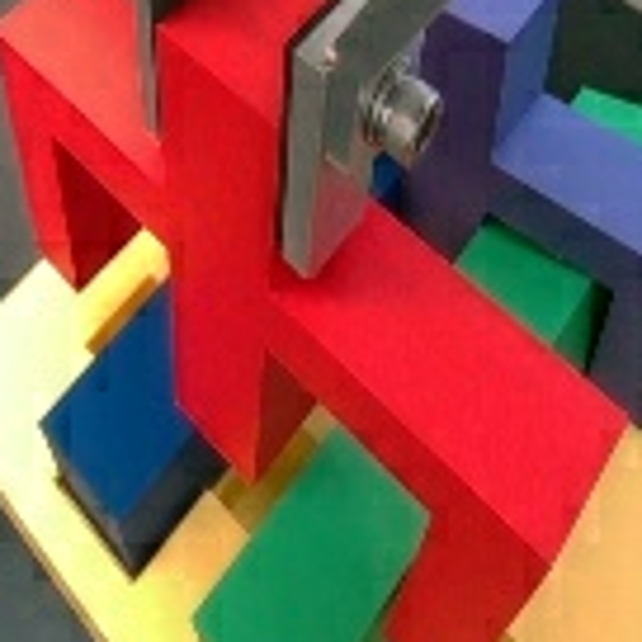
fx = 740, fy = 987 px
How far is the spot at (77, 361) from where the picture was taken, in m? 0.252 m
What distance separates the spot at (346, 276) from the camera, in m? 0.151 m
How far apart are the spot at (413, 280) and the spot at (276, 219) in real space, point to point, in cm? 3.2 cm
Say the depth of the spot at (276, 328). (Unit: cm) 15.2 cm
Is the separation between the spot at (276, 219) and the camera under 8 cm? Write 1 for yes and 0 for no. 0
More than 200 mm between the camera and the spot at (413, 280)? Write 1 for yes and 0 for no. 0
